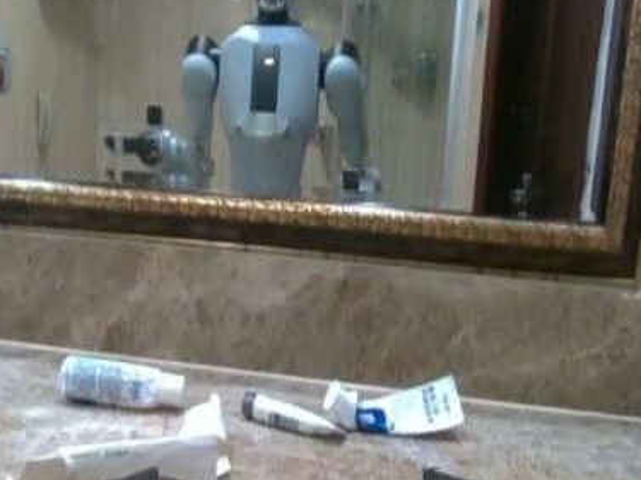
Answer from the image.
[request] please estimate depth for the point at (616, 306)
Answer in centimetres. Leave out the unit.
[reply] 71.8
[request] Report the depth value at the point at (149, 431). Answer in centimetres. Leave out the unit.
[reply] 55.2
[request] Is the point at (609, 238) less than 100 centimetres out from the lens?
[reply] Yes.
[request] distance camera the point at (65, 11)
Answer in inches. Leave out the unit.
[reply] 87.6
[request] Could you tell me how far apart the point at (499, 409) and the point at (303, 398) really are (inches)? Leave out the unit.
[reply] 9.7
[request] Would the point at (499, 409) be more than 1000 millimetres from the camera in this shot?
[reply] No.
